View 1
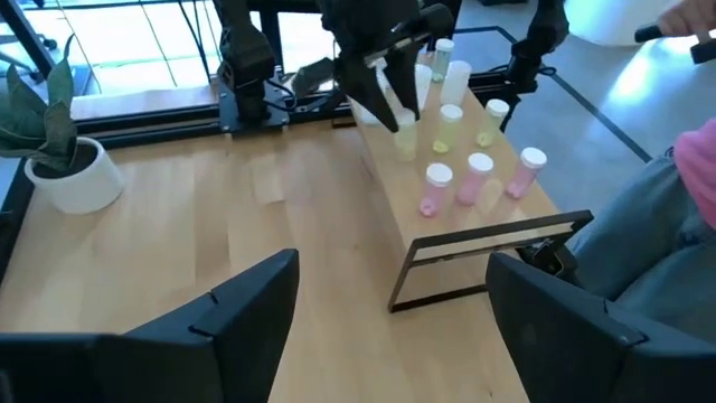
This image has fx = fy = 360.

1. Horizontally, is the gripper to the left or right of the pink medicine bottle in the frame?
Left.
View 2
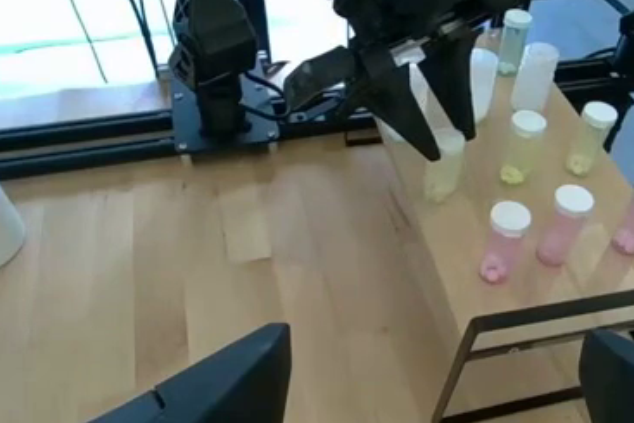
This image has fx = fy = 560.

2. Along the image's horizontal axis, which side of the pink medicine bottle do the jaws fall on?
Left.
